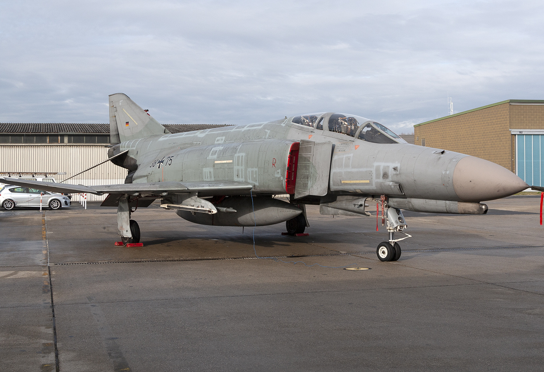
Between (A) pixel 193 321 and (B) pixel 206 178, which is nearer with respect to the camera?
(A) pixel 193 321

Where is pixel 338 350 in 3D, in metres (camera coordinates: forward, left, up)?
(4.29, -0.58, -1.44)

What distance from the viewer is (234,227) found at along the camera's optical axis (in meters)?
17.1

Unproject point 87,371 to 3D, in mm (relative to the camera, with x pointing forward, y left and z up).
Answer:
(3786, 1435, -1438)

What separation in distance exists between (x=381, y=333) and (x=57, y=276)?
5624mm

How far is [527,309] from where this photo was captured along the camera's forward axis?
18.9 ft

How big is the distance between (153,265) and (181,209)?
2.05 meters

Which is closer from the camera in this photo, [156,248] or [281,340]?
[281,340]

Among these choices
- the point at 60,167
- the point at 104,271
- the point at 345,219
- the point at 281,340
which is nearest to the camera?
the point at 281,340

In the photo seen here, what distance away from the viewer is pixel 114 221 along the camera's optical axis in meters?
19.7

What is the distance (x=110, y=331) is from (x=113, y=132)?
1225cm

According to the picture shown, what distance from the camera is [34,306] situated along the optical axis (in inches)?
235

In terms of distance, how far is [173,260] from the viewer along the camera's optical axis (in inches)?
392

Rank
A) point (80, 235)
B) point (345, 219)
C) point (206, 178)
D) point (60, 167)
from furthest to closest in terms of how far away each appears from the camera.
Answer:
point (60, 167), point (345, 219), point (80, 235), point (206, 178)

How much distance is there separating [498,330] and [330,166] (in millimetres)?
5452

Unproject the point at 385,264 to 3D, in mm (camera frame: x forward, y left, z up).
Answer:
(9093, -2109, -1462)

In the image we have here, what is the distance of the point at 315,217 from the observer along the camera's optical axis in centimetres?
2138

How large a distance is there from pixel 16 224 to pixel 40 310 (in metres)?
14.6

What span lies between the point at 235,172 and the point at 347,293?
16.2 feet

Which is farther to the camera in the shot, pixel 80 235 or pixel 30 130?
pixel 30 130

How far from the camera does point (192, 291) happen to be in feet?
22.5

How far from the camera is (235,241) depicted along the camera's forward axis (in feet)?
42.9

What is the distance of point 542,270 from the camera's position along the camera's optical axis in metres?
8.47
